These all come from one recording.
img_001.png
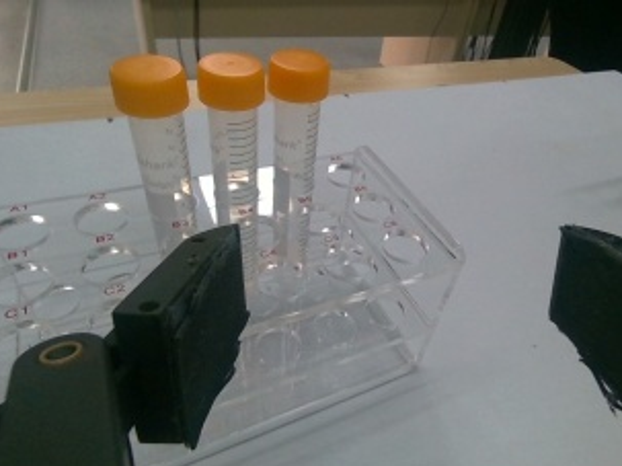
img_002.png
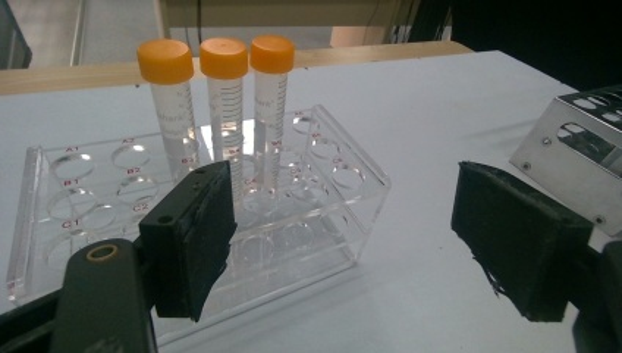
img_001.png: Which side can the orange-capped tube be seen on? left
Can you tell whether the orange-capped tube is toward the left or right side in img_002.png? left
